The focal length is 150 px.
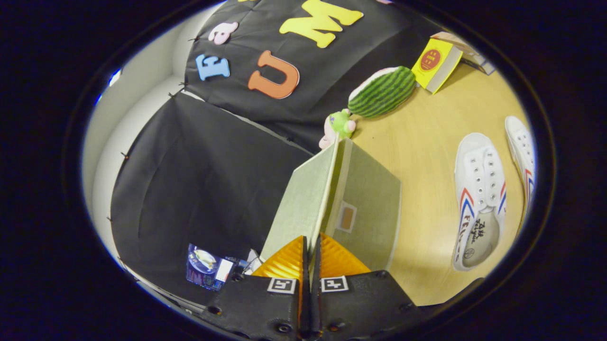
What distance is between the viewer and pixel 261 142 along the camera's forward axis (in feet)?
3.194

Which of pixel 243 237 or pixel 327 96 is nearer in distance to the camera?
pixel 327 96

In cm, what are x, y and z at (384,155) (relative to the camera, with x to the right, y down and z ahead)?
(21.6, -5.6, 39.3)

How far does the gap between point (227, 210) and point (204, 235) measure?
0.292 meters

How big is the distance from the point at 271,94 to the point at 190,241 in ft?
4.061

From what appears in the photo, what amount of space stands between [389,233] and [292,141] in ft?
3.181

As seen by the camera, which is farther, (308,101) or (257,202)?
(257,202)

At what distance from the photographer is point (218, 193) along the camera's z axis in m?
0.848

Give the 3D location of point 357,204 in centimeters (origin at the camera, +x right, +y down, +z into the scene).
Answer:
(6.5, 4.8, 18.7)

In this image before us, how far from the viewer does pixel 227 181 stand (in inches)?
34.50

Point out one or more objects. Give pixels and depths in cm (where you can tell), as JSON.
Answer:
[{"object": "small frog toy", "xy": [339, 123], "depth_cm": 55.9}, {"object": "pale green storage box", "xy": [370, 204], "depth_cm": 20.2}, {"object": "watermelon plush", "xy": [381, 91], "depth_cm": 36.7}, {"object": "yellow book", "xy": [436, 64]}, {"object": "wooden tabletop", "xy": [427, 137], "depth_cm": 26.7}]

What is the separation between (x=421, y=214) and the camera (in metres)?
0.209

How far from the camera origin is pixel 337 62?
503 mm

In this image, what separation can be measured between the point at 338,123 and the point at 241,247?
1.043 m

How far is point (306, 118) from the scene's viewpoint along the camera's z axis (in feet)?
2.797

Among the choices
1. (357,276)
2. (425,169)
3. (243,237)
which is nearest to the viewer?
(357,276)

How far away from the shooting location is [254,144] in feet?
3.138

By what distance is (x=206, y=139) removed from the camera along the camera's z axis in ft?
2.730
